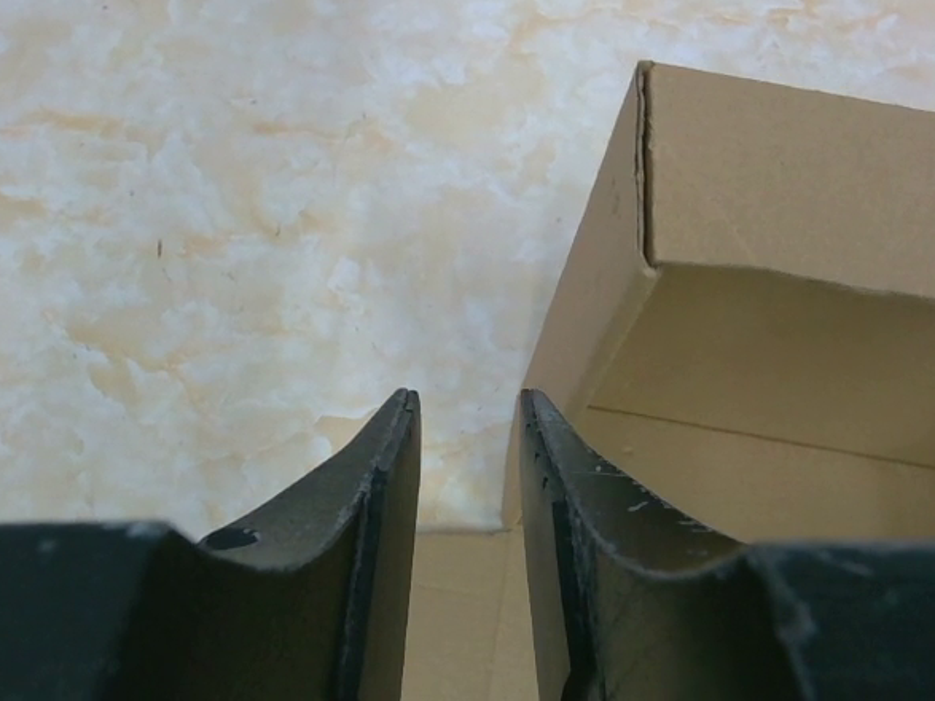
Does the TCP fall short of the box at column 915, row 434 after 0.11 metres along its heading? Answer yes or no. No.
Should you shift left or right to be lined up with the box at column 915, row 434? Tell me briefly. To grasp the box at column 915, row 434, the jaws have to slide right.
